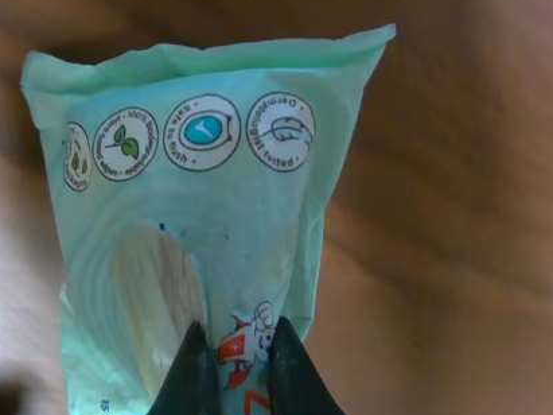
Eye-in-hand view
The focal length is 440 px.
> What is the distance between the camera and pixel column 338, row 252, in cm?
17.0cm
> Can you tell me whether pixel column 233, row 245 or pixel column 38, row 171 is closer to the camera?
Pixel column 233, row 245
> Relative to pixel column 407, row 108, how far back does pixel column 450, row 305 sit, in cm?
4.6cm
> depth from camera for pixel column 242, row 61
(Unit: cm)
10.6cm
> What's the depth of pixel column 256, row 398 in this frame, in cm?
7.7cm
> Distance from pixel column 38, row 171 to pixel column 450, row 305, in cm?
18.8cm
